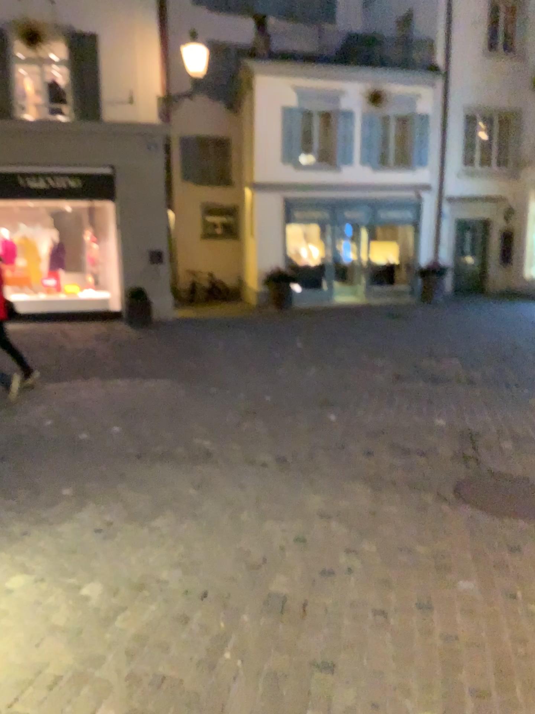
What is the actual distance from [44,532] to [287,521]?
4.86 feet

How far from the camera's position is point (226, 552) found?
3.33 meters

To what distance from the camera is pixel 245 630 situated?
2.63 m

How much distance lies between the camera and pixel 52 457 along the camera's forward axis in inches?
195

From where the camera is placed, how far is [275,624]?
268cm

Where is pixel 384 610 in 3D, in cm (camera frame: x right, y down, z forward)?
(55, 122, 279)

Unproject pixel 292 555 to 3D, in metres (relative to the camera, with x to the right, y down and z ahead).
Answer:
(0.14, 1.13, 3.29)

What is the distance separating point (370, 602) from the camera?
2.85 metres

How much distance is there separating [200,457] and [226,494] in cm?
80

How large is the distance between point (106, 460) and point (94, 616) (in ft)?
7.07

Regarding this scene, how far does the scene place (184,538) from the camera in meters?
3.50

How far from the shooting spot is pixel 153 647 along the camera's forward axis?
8.30ft

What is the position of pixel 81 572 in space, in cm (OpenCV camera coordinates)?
(-99, 118, 318)

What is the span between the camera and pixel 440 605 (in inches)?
112

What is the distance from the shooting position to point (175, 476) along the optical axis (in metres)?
4.48
